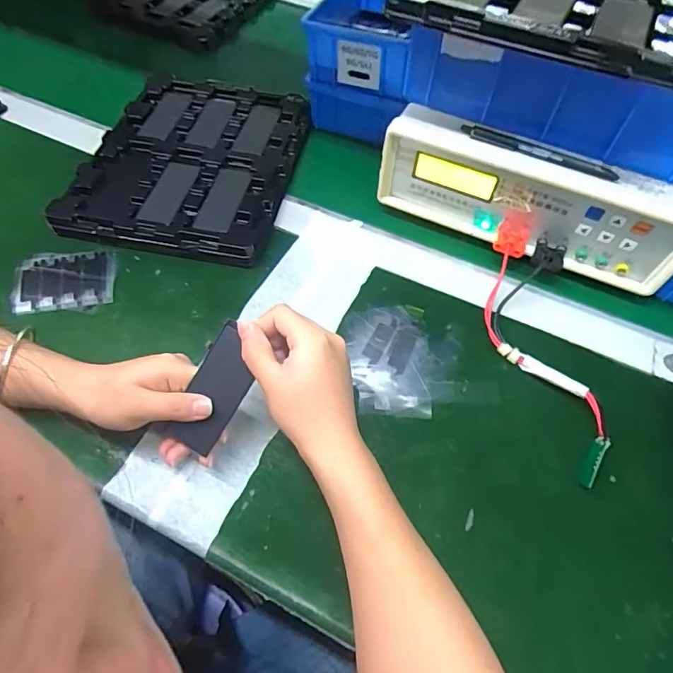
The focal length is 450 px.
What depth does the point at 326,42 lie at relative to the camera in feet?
1.577

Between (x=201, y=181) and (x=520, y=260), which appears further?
(x=201, y=181)

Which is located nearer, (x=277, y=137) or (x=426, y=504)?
(x=426, y=504)

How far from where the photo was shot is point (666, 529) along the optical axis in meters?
0.337

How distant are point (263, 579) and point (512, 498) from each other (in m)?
0.192

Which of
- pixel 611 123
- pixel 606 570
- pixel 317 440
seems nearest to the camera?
pixel 317 440

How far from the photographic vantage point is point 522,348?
1.366 feet

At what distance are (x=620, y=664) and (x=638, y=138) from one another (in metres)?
0.392

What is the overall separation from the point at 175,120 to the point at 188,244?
20.4 centimetres

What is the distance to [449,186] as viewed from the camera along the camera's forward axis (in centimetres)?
44.6

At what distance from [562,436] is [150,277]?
0.399m

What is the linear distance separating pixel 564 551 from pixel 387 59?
0.485m

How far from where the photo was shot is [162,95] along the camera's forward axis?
22.19 inches

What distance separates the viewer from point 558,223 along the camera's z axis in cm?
42.1

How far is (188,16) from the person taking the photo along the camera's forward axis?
26.99 inches

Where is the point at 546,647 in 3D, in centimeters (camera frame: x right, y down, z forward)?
(13.8, 20.4, 29.4)

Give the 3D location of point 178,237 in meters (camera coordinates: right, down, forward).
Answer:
(-0.156, -0.097, 0.441)

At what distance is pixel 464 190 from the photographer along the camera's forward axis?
44.2 cm

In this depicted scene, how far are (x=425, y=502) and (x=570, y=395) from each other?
0.154 metres

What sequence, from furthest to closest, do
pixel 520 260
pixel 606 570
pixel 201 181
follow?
pixel 201 181, pixel 520 260, pixel 606 570

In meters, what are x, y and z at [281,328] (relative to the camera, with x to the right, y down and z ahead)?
(-0.037, -0.006, 0.304)

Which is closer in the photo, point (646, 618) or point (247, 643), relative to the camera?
point (646, 618)

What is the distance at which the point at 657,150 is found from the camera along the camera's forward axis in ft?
1.221
